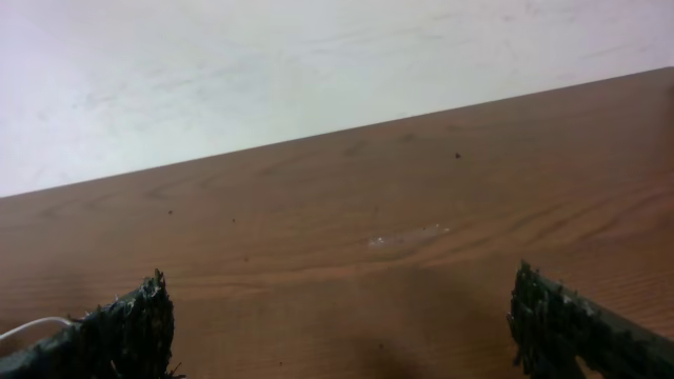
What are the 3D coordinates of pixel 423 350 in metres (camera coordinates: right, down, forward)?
(0.066, 0.119, 0.249)

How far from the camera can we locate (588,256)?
288mm

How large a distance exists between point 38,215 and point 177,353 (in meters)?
0.48

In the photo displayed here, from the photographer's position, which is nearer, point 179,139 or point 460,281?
point 460,281

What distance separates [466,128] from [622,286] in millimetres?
315

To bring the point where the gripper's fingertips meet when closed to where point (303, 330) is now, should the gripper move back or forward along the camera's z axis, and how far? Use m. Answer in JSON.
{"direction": "forward", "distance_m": 0.190}

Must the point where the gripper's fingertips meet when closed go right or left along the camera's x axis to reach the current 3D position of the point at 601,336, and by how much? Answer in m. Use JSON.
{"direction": "right", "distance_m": 0.051}

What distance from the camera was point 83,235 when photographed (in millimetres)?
495

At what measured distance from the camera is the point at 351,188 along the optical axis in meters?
0.45

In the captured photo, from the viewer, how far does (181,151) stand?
61.9 cm

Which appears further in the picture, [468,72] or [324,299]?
[468,72]

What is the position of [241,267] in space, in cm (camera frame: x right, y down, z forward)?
(-9.9, 8.6, 36.6)

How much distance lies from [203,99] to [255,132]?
0.327 ft

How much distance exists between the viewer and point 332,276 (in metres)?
0.33

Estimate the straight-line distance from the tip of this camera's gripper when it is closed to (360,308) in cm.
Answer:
20.8

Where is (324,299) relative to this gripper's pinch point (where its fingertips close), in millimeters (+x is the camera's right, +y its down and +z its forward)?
(-8, 65, 212)

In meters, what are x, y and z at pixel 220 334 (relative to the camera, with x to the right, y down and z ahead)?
(-0.099, 0.129, 0.299)

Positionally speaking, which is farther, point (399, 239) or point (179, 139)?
point (179, 139)

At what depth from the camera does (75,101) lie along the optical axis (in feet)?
1.86

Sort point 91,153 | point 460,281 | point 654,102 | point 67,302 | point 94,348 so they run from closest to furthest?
1. point 94,348
2. point 460,281
3. point 67,302
4. point 654,102
5. point 91,153

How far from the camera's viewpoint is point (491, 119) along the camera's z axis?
21.12 inches

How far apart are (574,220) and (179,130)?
58.7 cm

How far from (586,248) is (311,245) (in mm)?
256

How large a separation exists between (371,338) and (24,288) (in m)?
0.44

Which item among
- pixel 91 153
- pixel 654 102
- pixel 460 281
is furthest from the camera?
pixel 91 153

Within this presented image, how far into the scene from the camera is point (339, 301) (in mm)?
301

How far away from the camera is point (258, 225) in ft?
1.39
